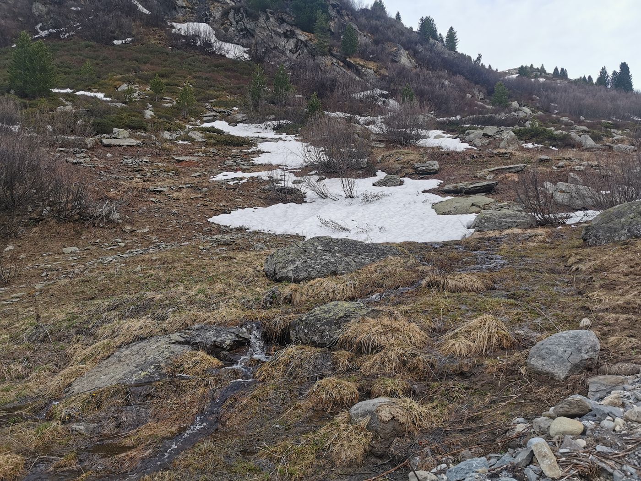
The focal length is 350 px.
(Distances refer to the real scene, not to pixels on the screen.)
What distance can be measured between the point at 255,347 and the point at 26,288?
5618mm

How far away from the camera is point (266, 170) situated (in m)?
17.0

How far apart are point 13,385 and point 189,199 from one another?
950cm

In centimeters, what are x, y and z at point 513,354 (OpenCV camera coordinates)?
(189, 112, 340)

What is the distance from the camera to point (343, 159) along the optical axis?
15.8 metres

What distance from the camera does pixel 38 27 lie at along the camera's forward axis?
35844mm

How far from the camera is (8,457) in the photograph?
270 cm

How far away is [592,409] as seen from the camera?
6.96ft

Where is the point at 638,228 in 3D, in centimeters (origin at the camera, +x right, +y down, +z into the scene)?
(585, -22, 638)

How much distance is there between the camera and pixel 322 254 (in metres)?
7.25

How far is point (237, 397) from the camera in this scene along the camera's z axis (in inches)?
138

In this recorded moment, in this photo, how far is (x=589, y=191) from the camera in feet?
33.3

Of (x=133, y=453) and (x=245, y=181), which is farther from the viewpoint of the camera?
(x=245, y=181)

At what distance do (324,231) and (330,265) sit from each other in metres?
4.54

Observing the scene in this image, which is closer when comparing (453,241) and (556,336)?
(556,336)

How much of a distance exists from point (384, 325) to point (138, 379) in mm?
2776

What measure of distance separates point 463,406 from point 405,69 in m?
41.1

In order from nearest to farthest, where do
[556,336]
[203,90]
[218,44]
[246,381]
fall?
[556,336] → [246,381] → [203,90] → [218,44]

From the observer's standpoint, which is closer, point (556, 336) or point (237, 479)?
point (237, 479)

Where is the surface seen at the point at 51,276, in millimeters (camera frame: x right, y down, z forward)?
(-5866, 782, 7527)

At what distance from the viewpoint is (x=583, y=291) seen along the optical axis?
4641mm

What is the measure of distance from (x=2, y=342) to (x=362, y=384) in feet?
17.1

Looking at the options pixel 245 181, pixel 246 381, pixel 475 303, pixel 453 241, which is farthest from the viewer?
pixel 245 181
